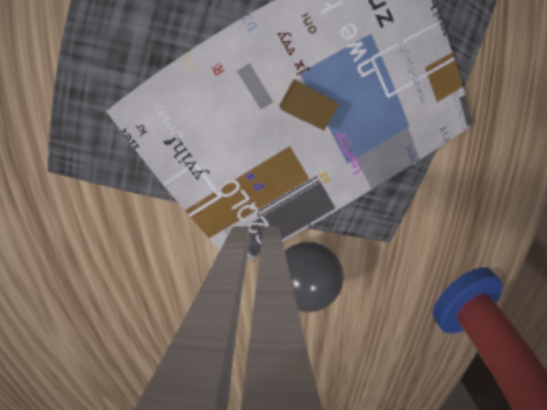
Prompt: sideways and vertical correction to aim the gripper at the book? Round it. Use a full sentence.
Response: In the wrist camera view, aligning the jaws with the book takes a move of 4 cm right and 6 cm up.

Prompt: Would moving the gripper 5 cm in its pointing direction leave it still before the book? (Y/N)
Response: Y

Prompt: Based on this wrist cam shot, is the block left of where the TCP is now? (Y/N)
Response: N

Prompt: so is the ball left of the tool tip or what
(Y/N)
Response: N

